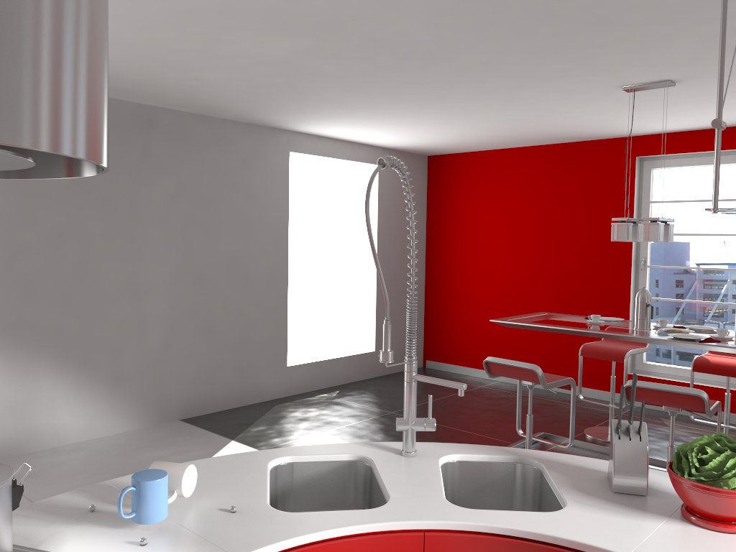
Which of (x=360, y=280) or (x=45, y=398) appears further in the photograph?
(x=360, y=280)

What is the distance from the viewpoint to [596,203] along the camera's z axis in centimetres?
638

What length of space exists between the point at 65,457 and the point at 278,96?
299 cm

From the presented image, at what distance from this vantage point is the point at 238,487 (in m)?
1.71

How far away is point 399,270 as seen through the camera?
7498 millimetres

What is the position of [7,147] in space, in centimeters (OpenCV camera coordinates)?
(-67, -24, 118)

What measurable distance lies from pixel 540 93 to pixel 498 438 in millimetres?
2648

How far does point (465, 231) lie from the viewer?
7.44 m

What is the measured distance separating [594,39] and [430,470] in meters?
2.46

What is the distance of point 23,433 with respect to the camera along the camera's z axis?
14.8 feet

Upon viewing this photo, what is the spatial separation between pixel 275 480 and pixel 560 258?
5.31m

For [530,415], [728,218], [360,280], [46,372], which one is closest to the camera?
[530,415]

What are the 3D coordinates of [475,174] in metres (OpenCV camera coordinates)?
(1.24, -1.17, 7.33)

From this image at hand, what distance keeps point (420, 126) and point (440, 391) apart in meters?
2.70

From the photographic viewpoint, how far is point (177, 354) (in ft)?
17.6

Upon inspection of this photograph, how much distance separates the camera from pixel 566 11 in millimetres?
2876

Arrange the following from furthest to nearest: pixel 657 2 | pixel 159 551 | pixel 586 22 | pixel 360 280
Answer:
1. pixel 360 280
2. pixel 586 22
3. pixel 657 2
4. pixel 159 551

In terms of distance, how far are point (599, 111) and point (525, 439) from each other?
2632 mm

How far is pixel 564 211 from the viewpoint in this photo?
21.7ft

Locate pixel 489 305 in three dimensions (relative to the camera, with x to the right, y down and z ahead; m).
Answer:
(1.39, 0.33, 7.25)

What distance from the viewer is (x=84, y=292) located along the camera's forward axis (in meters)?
4.77

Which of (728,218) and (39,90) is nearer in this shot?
(39,90)

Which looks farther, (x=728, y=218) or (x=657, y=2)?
(x=728, y=218)
